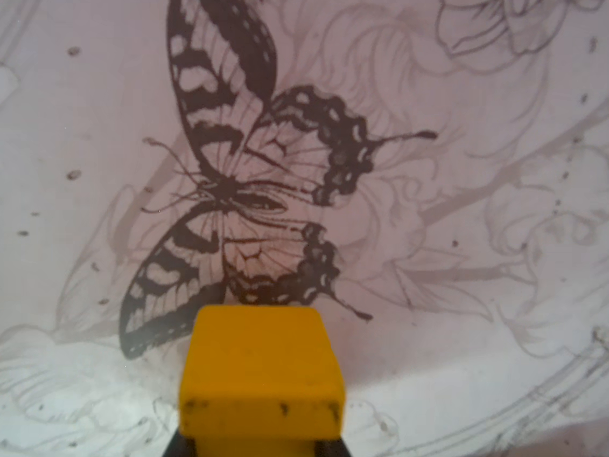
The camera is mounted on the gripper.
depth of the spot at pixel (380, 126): 3 in
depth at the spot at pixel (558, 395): 5 in
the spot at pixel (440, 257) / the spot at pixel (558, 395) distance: 2 in
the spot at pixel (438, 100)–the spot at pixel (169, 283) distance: 3 in
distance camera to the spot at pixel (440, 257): 4 in
